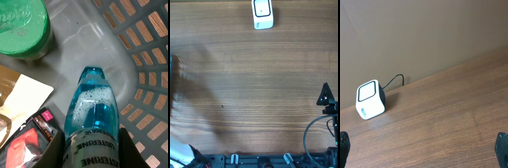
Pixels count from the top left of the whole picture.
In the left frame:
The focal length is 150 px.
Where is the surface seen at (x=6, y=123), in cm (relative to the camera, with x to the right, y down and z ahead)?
(-10.5, 5.4, 21.0)

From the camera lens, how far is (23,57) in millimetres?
161

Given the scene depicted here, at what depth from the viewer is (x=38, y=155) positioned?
0.214 meters

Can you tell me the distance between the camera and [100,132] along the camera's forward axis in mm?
82

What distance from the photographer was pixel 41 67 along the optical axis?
0.222 m

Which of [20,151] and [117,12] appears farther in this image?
[20,151]

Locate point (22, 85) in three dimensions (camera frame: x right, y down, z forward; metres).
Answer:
(-0.074, 0.002, 0.187)

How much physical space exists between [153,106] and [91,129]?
0.126m

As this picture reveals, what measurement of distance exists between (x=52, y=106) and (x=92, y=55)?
9.7 cm

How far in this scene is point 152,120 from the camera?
169 millimetres

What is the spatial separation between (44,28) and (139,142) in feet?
0.487

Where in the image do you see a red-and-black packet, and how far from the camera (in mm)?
[29, 144], 211 mm

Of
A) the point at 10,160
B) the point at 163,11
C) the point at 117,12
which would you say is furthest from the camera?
the point at 10,160

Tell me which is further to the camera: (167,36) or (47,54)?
(47,54)

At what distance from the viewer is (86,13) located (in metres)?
0.220

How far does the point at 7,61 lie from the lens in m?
0.215

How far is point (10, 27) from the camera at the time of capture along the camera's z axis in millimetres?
134

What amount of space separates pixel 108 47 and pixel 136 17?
0.250 feet

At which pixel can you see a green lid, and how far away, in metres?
(5, 23), 0.133 metres
